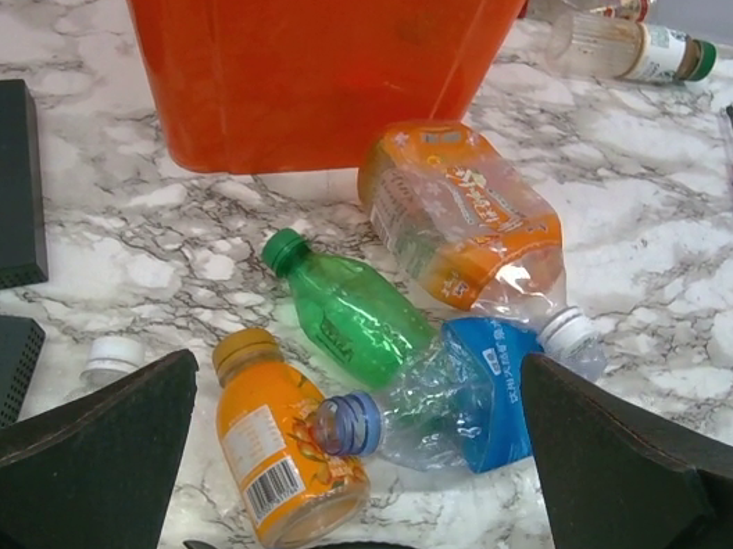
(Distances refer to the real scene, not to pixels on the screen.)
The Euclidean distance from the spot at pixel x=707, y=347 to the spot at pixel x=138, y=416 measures 45cm.
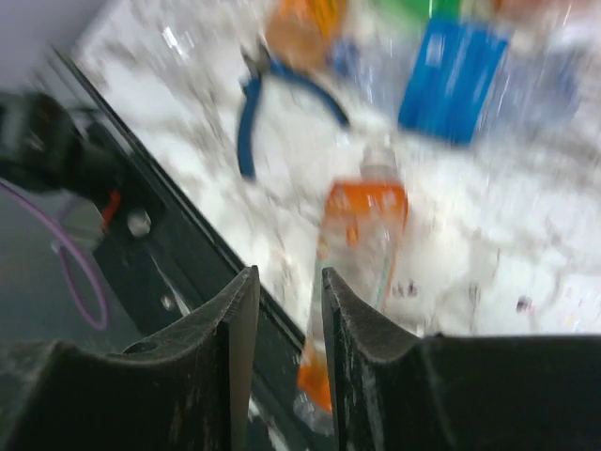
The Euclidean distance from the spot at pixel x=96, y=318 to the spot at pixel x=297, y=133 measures 31cm.
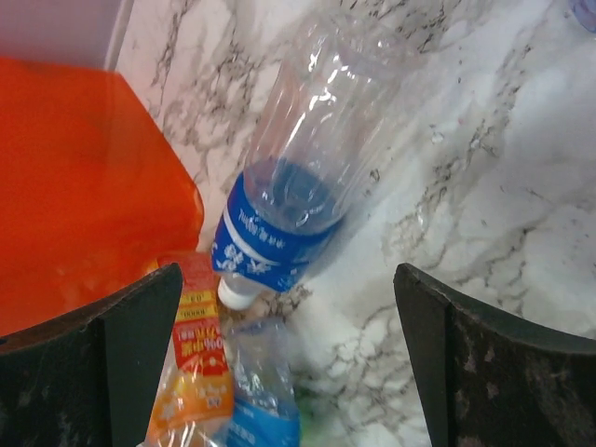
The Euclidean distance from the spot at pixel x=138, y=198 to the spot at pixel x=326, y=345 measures 19cm.
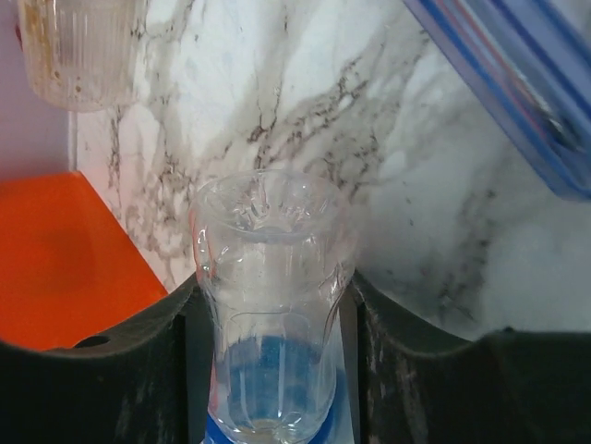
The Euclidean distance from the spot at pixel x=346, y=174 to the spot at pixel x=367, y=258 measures 3cm.
